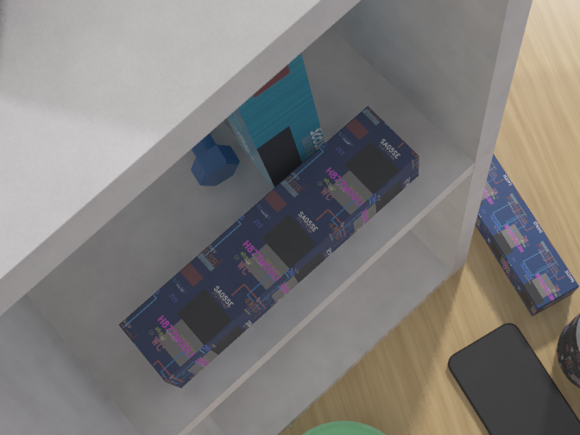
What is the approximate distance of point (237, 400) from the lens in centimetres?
83.4

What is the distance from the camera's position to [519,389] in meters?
0.813

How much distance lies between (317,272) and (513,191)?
352mm

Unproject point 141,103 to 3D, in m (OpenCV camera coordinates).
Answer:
(-0.040, -0.031, 0.244)

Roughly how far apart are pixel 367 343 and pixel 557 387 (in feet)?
0.576

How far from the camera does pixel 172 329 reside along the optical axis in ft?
1.656

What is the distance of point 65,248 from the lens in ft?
0.815

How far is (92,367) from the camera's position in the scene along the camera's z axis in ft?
1.782

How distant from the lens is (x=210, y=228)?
558 millimetres

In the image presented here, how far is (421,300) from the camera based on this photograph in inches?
33.10

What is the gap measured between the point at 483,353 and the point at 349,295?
135 mm

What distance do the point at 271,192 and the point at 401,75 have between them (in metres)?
0.107

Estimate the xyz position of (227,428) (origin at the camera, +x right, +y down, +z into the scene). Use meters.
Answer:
(-0.058, 0.194, 0.828)

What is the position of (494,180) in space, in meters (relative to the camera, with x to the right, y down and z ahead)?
(0.191, -0.034, 0.837)

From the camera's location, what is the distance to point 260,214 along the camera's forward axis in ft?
1.695

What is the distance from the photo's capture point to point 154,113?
0.243m

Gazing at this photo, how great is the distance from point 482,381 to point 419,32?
0.445 metres
